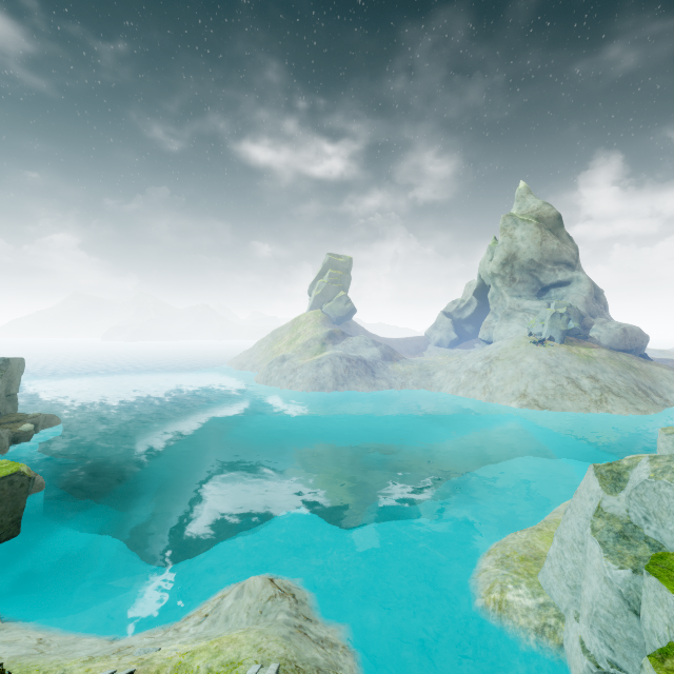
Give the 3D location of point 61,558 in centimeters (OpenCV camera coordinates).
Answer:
(-1050, 845, 1285)

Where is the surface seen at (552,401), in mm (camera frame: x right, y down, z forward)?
(21628, 6504, 33844)

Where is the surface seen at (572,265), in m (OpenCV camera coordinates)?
(36.17, -10.92, 51.78)

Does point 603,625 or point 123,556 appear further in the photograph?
point 123,556

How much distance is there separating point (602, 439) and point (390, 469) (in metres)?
19.1

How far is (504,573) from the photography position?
1005cm

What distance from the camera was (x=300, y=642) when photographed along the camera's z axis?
7133 mm

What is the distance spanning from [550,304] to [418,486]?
35.9 meters

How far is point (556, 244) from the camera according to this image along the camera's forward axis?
5178cm

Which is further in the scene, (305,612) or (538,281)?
(538,281)

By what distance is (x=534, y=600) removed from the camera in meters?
9.16

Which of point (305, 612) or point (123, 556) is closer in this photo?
point (305, 612)

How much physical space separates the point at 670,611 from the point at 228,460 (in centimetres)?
3403

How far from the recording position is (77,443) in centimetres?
4725

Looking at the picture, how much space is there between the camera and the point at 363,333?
73.6 m

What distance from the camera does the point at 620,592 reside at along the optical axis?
258 inches

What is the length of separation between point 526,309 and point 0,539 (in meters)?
55.1

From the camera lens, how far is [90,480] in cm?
2941

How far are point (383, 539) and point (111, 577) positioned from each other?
9.88 meters

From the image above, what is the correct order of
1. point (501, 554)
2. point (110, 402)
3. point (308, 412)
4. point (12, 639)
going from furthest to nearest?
1. point (110, 402)
2. point (308, 412)
3. point (501, 554)
4. point (12, 639)

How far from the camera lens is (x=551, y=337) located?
1638 inches

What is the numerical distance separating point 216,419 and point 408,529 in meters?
36.4

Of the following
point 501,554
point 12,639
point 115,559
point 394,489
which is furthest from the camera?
point 394,489
